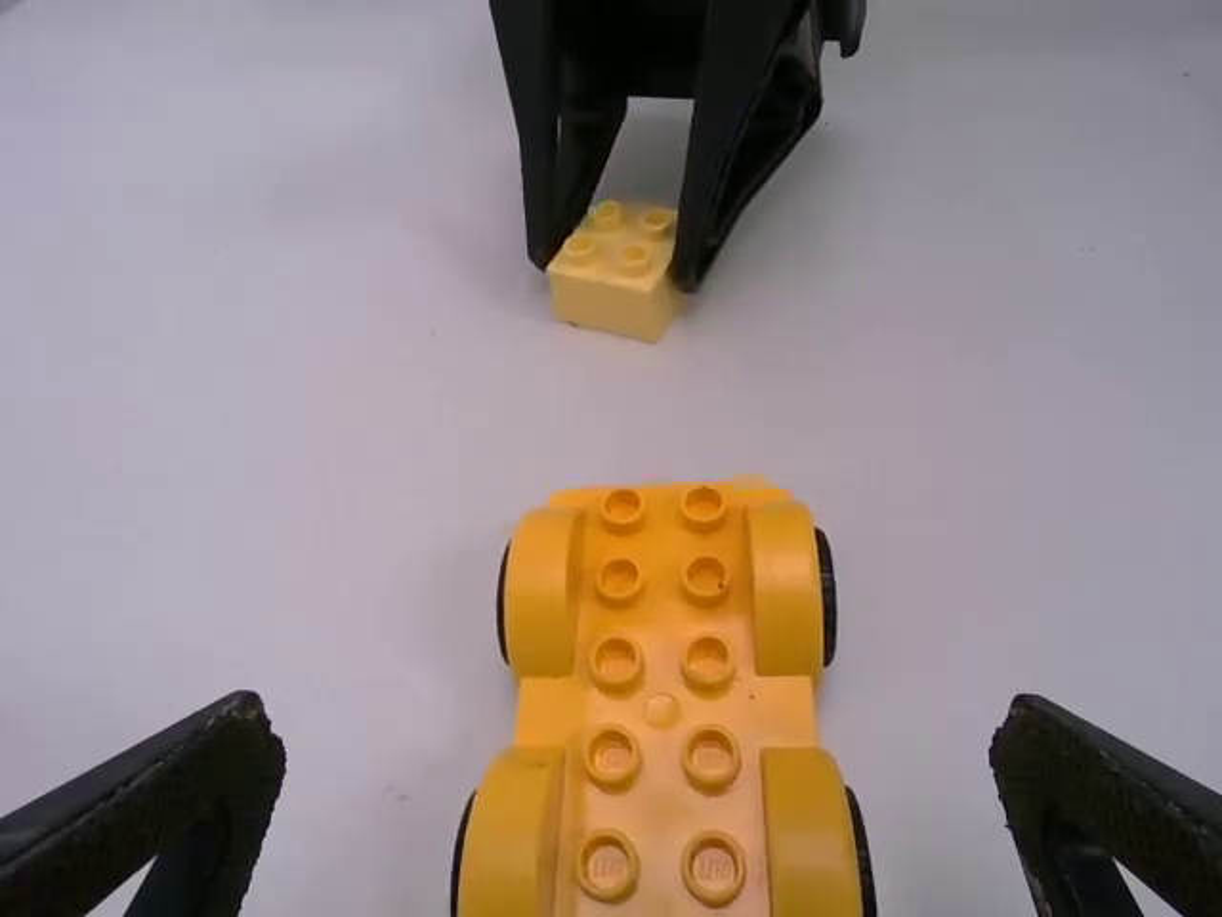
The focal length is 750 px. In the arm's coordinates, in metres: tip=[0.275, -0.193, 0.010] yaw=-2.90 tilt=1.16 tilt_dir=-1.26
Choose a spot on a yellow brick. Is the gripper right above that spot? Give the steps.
Yellow brick: pixel (608, 277)
Going straight down, the gripper lands at: (662, 803)
Offset right in the picture ≈ -0.009 m
Offset up in the picture ≈ 0.132 m
Picture right, in the arm's axes = (cos(yaw), sin(yaw)) = (cos(-2.90), sin(-2.90)) = (-0.971, -0.239)
Picture up, in the arm's axes = (-sin(yaw), cos(yaw)) = (0.239, -0.971)
Move = offset right · picture right + offset up · picture up = -0.009 · (-0.971, -0.239) + 0.132 · (0.239, -0.971) = (0.040, -0.126) m
Goal = tip + move = (0.275, -0.193) + (0.040, -0.126) = (0.315, -0.319) m
Distance to move = √(0.040² + (-0.126)²) = 0.132 m
Lined up (within 0.02 m)? 0.132 ≥ 0.02, so no
